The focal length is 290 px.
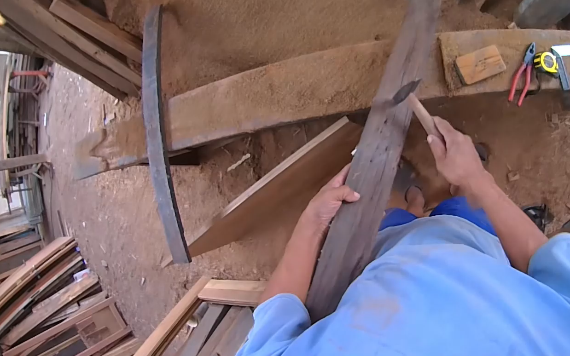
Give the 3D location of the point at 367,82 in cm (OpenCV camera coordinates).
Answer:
(19.7, -24.1, 66.0)

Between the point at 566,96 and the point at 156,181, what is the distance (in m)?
1.781

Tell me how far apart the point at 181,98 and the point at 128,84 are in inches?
46.76

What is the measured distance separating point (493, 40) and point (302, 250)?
0.699 m

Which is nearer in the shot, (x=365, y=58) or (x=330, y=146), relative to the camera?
(x=365, y=58)

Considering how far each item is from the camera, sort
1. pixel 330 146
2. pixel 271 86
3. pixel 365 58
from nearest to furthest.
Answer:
pixel 365 58
pixel 271 86
pixel 330 146

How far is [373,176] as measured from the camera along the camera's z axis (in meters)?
0.514

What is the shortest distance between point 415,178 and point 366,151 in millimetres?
772

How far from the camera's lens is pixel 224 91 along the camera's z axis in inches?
32.40

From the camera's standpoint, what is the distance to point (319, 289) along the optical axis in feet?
1.593

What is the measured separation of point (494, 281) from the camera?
25.2 centimetres

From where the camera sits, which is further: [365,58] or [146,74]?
[146,74]

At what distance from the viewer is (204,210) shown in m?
1.772

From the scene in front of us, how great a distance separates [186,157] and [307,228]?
124.3 centimetres

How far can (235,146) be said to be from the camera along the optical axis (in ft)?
5.079

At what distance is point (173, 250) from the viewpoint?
0.935 metres

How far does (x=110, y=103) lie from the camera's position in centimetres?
209.0

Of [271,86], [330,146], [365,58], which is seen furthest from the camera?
[330,146]

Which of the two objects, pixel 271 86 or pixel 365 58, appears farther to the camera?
pixel 271 86

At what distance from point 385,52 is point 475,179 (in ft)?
1.374

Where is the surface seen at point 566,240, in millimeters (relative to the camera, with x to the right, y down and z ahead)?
(386, 98, 244)

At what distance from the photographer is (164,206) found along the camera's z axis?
0.929 m

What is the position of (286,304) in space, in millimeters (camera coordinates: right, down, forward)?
(-7, 188, 397)
